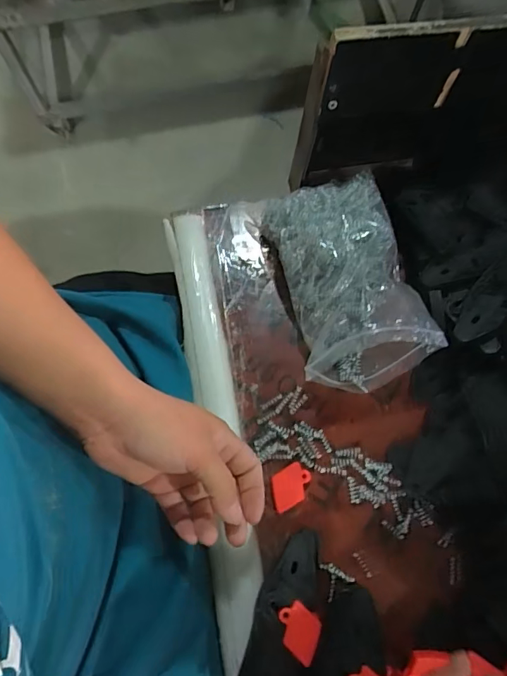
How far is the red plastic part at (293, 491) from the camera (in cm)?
40.9
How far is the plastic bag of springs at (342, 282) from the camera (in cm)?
42.4
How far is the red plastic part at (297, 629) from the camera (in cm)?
35.8
